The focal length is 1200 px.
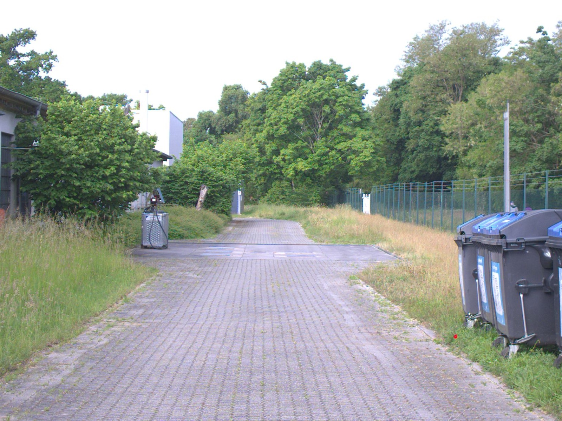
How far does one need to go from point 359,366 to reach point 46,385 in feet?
10.3

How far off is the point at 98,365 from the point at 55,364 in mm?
412

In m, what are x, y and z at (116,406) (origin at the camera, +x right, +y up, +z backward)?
(-1.27, -1.50, -9.29)

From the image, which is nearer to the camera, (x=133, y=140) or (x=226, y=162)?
(x=133, y=140)

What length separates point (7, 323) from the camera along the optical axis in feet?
37.9

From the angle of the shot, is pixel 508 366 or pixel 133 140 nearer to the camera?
pixel 508 366

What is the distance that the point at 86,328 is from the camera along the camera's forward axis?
1433 centimetres

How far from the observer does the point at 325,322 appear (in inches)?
651

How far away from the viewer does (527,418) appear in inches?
352

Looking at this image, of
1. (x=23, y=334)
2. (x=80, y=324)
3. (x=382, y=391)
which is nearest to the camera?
(x=382, y=391)

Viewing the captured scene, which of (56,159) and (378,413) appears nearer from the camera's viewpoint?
(378,413)

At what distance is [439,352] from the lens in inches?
523

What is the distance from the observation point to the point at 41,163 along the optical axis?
3159cm

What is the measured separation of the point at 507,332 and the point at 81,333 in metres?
4.89

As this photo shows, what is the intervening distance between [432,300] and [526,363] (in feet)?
25.1

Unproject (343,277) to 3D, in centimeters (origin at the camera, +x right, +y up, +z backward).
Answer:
(139, -147, -2654)

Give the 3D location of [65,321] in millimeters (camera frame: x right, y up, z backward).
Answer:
(-2525, -1291, -14086)

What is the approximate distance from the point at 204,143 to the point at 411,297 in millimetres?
57545

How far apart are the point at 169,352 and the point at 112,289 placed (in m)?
6.44

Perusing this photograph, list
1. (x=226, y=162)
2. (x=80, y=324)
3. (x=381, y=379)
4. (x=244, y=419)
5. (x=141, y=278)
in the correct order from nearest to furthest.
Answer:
(x=244, y=419), (x=381, y=379), (x=80, y=324), (x=141, y=278), (x=226, y=162)

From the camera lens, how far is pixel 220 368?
11448mm

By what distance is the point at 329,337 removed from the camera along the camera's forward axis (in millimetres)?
14580

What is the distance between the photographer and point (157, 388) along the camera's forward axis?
1026 cm
